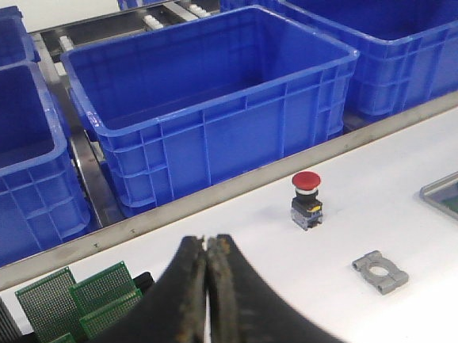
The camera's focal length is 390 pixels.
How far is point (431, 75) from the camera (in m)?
0.726
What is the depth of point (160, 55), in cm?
79.1
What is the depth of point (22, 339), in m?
0.435
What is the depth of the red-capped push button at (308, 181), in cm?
50.1
